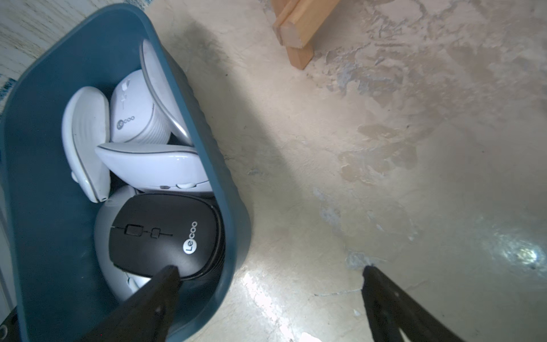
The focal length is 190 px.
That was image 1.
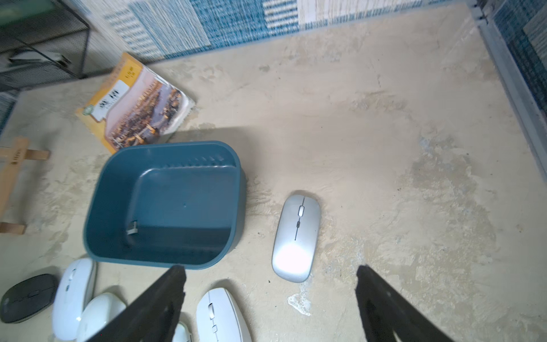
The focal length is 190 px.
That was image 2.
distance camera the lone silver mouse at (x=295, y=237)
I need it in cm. Roughly 27 cm from the viewpoint.
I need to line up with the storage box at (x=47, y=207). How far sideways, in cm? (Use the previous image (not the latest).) Best guess: 20 cm to the left.
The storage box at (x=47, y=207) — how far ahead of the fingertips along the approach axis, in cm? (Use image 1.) 7 cm forward.
